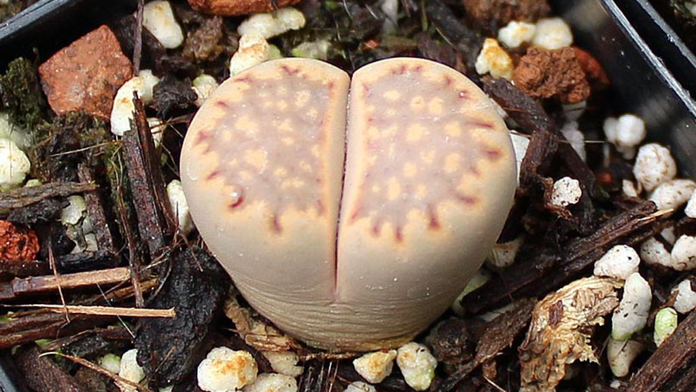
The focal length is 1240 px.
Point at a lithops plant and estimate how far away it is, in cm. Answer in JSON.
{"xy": [348, 192], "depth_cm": 8.4}
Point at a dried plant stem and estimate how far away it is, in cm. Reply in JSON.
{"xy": [106, 311], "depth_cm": 9.7}
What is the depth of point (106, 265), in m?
0.100
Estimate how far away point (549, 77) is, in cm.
10.6
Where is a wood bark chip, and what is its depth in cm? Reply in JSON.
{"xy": [567, 263], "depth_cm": 10.0}
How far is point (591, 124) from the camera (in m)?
0.110
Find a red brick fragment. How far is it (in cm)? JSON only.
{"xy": [86, 75], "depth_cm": 10.5}
